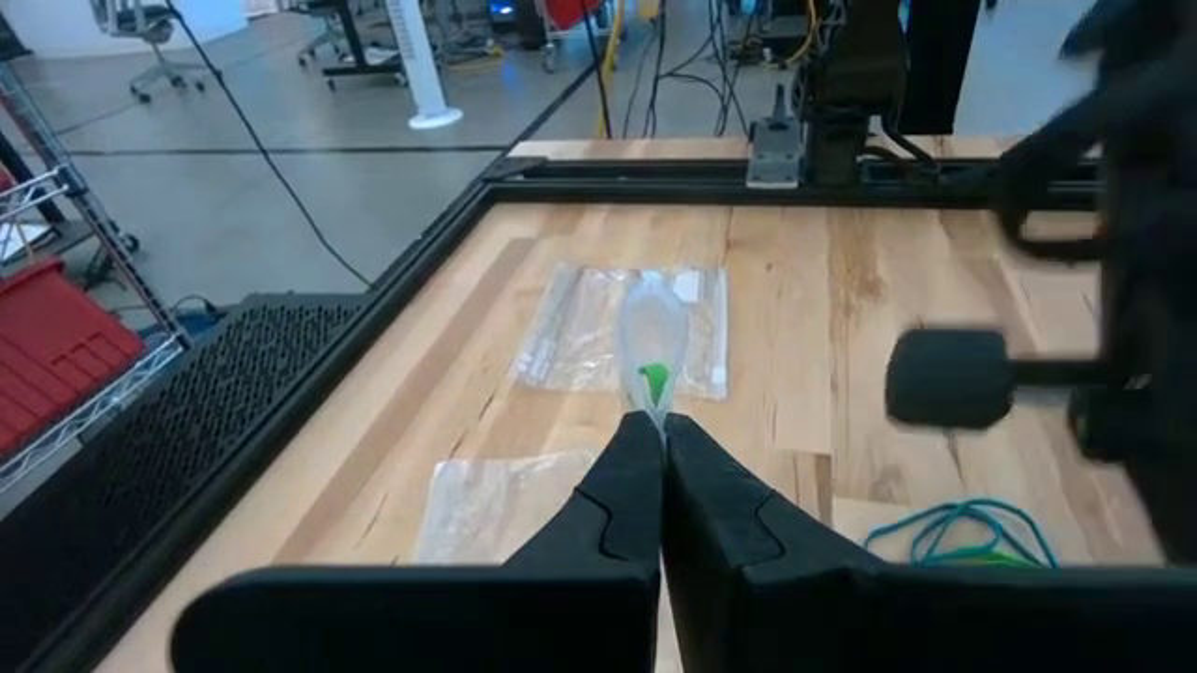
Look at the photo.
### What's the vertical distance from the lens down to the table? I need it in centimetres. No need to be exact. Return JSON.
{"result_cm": 29}

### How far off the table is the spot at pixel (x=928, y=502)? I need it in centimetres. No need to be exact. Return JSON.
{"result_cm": 0}

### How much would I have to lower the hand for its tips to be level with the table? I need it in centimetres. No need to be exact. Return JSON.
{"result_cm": 21}

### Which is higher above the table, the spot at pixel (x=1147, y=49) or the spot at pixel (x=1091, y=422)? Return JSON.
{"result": "spot at pixel (x=1147, y=49)"}

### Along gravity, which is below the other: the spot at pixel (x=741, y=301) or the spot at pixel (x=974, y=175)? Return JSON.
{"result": "spot at pixel (x=741, y=301)"}

